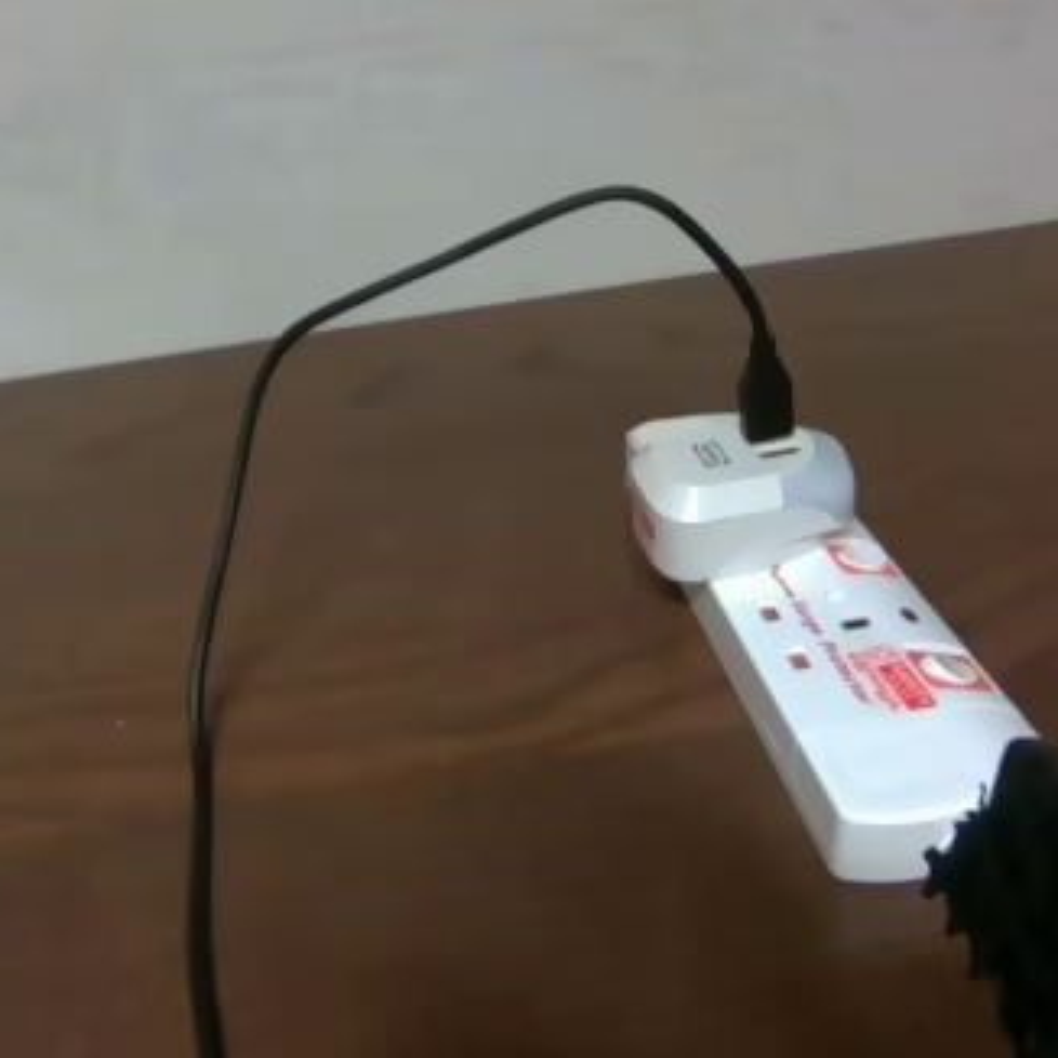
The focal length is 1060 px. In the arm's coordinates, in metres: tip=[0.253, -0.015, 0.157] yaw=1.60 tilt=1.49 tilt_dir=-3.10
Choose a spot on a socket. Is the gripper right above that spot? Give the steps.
Socket: pixel (861, 670)
Where the gripper would land: below the image
Offset right in the image ≈ 0.104 m
Offset up in the image ≈ 0.167 m
Image right, in the arm's axes = (cos(yaw), sin(yaw)) = (cos(1.60), sin(1.60)) = (-0.029, 1.000)
Image up, in the arm's axes = (-sin(yaw), cos(yaw)) = (-1.000, -0.029)
Move = offset right × image right + offset up × image up = 0.104 × (-0.029, 1.000) + 0.167 × (-1.000, -0.029) = (-0.170, 0.099) m
Goal = tip + move = (0.253, -0.015) + (-0.170, 0.099) = (0.083, 0.084) m
Distance to move = √((-0.170)² + 0.099²) = 0.197 m
Lined up (within 0.02 m)? 0.197 ≥ 0.02, so no
